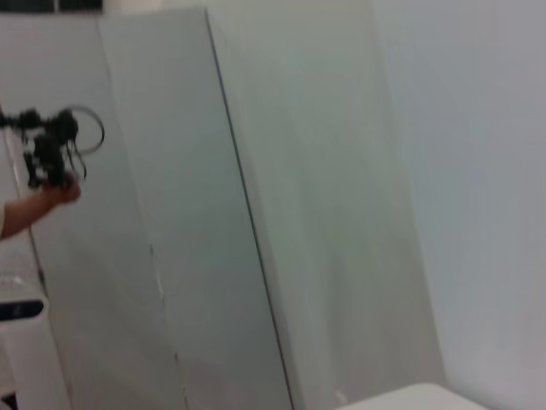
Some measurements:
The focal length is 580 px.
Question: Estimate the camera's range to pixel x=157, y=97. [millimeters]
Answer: Roughly 1750 mm from the viewpoint.

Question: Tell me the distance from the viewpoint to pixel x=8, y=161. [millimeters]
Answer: Estimated at 1759 mm.

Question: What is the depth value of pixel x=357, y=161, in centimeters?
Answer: Roughly 108.1 cm.

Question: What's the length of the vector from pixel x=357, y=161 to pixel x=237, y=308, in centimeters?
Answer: 80.8 cm

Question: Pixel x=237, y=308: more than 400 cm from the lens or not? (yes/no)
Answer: no

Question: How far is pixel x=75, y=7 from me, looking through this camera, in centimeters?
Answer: That's 392.0 cm.

